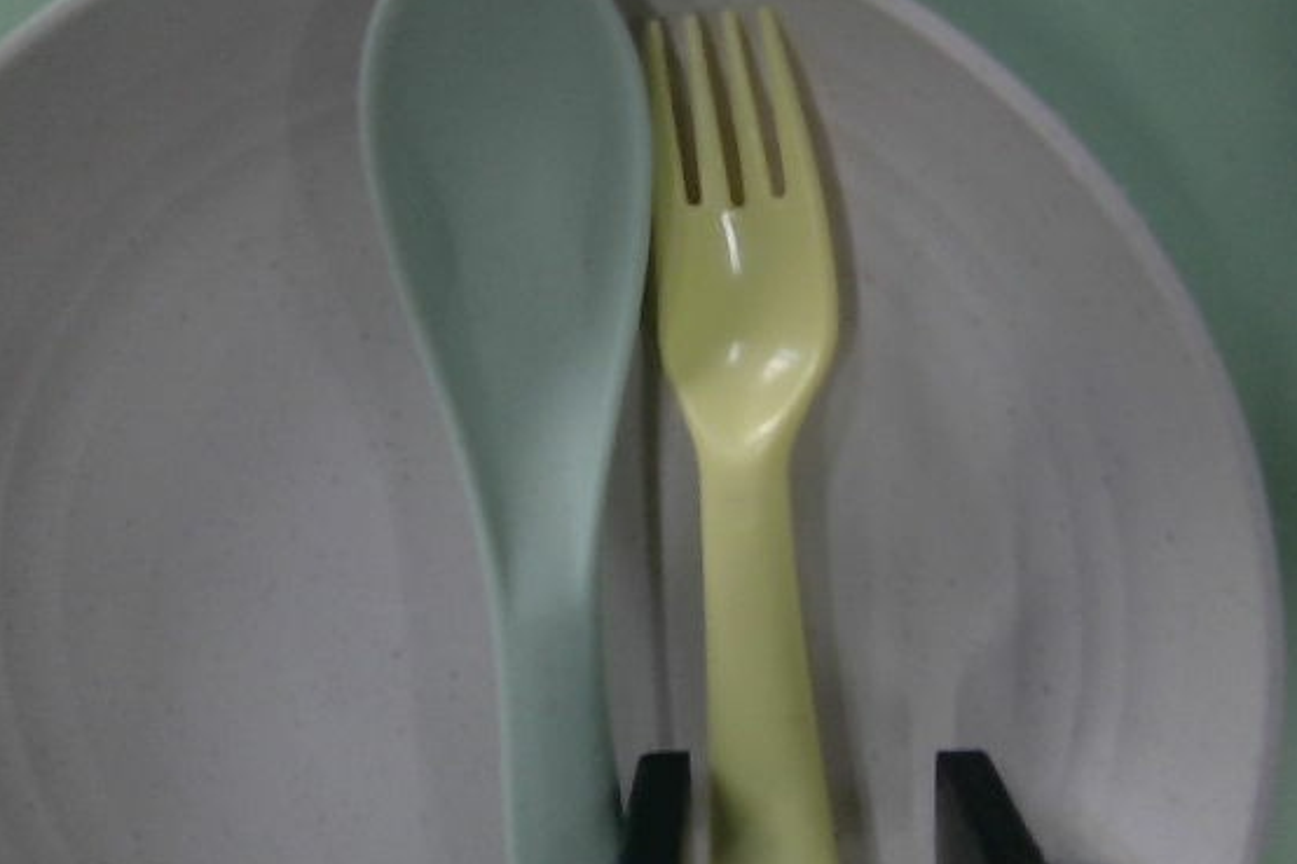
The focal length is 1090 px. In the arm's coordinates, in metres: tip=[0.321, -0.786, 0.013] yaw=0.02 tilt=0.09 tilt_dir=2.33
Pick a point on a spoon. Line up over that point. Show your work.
Spoon: at (504, 106)
Spot straight below the gripper: (811, 818)
Error right in the picture ≈ -0.039 m
Error up in the picture ≈ 0.103 m
Picture right, in the arm's axes = (cos(yaw), sin(yaw)) = (cos(0.02), sin(0.02)) = (1.000, 0.020)
Picture up, in the arm's axes = (-sin(yaw), cos(yaw)) = (-0.020, 1.000)
Move = error right × picture right + error up × picture up = -0.039 × (1.000, 0.020) + 0.103 × (-0.020, 1.000) = (-0.041, 0.102) m
Target = tip + move = (0.321, -0.786) + (-0.041, 0.102) = (0.280, -0.684) m
Distance to move = √((-0.041)² + 0.102²) = 0.110 m
Lined up before moving (within 0.02 m)? 0.110 ≥ 0.02, so no
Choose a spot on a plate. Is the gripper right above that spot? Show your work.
Plate: at (239, 694)
Spot straight below the gripper: (811, 818)
Error right in the picture ≈ -0.087 m
Error up in the picture ≈ 0.019 m
Picture right, in the arm's axes = (cos(yaw), sin(yaw)) = (cos(0.02), sin(0.02)) = (1.000, 0.020)
Picture up, in the arm's axes = (-sin(yaw), cos(yaw)) = (-0.020, 1.000)
Move = error right × picture right + error up × picture up = -0.087 × (1.000, 0.020) + 0.019 × (-0.020, 1.000) = (-0.087, 0.017) m
Target = tip + move = (0.321, -0.786) + (-0.087, 0.017) = (0.234, -0.769) m
Distance to move = √((-0.087)² + 0.017²) = 0.089 m
Lined up (within 0.02 m)? 0.089 ≥ 0.02, so no
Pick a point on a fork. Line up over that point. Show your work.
Fork: at (743, 258)
Spot straight below the gripper: (811, 818)
Error right in the picture ≈ -0.007 m
Error up in the picture ≈ 0.082 m
Picture right, in the arm's axes = (cos(yaw), sin(yaw)) = (cos(0.02), sin(0.02)) = (1.000, 0.020)
Picture up, in the arm's axes = (-sin(yaw), cos(yaw)) = (-0.020, 1.000)
Move = error right × picture right + error up × picture up = -0.007 × (1.000, 0.020) + 0.082 × (-0.020, 1.000) = (-0.009, 0.082) m
Target = tip + move = (0.321, -0.786) + (-0.009, 0.082) = (0.312, -0.704) m
Distance to move = √((-0.009)² + 0.082²) = 0.082 m
Lined up before moving (within 0.02 m)? 0.082 ≥ 0.02, so no
